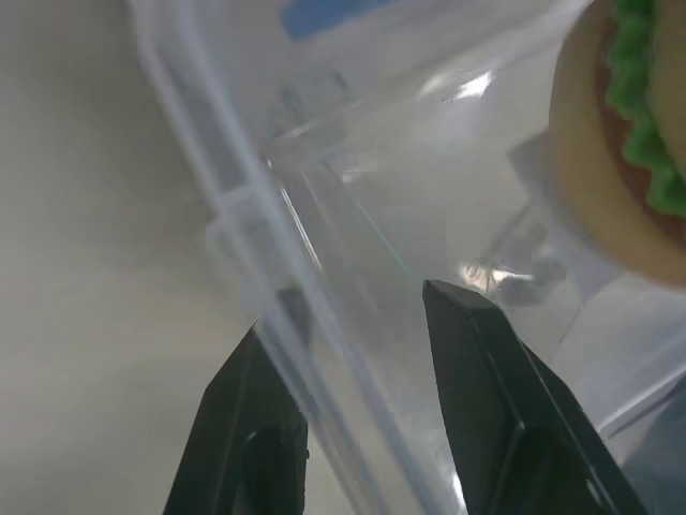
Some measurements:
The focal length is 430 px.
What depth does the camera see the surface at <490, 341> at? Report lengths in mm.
68 millimetres
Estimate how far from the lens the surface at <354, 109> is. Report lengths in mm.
154 millimetres
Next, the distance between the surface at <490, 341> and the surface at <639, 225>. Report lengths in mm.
66 millimetres
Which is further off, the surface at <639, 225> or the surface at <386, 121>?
the surface at <386, 121>
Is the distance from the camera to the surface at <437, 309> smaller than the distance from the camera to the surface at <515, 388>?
no
